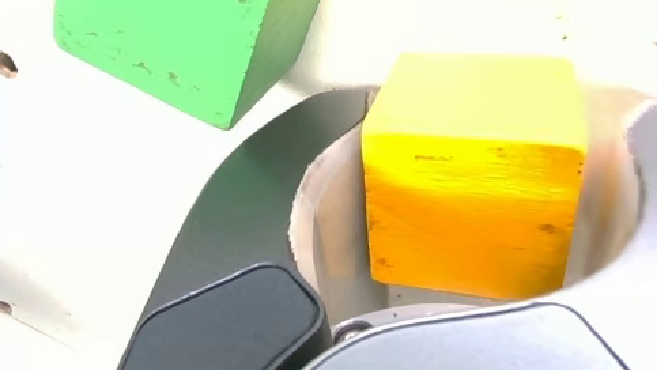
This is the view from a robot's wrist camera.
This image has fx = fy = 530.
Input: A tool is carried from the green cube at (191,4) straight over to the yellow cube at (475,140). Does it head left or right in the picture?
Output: right
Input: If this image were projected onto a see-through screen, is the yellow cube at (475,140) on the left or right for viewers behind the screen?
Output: left
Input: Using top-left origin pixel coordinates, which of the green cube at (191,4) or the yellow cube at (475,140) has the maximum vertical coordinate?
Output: the yellow cube
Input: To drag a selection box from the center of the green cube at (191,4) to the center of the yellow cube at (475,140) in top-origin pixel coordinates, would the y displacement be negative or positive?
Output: positive
